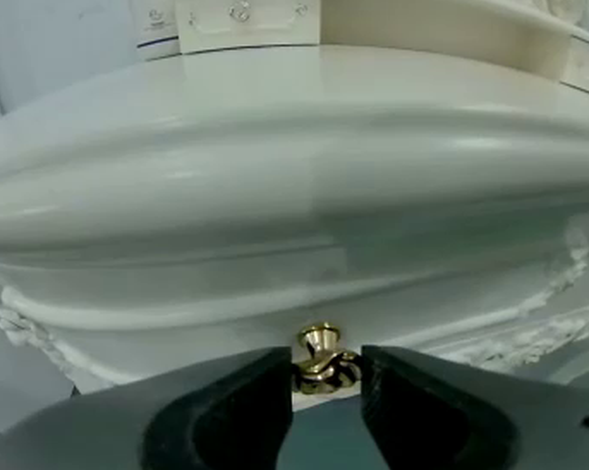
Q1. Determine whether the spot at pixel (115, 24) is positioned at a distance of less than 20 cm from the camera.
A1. No.

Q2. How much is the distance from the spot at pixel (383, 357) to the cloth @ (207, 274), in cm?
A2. Not found.

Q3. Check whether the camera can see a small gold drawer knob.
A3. Yes.

